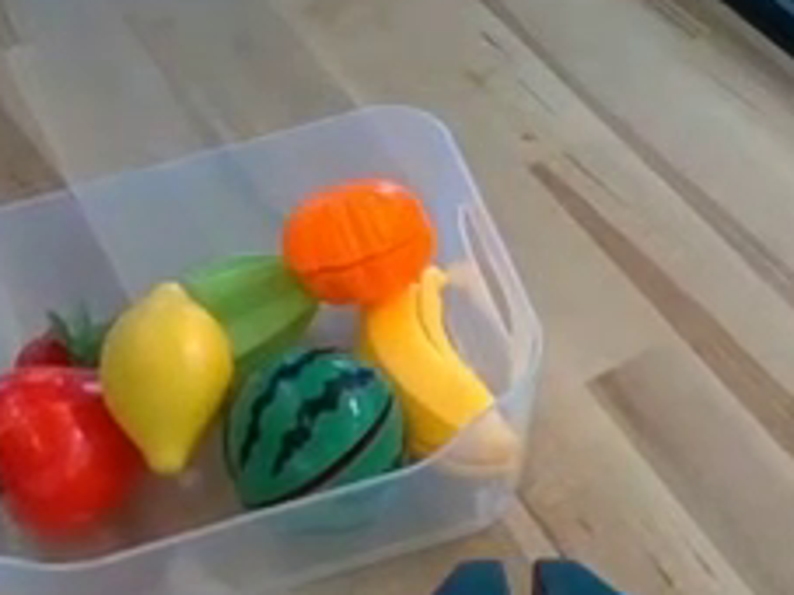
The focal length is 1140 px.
Seen from the camera, is the motion left or right when the hand shifts sideways from where the yellow banana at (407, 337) is to where the produce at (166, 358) is?
A) right
B) left

B)

Measuring how far the produce is from the yellow banana, with the tape's end hooked on the yellow banana, which way does the tape run across the photo: right or left?
A) right
B) left

B)

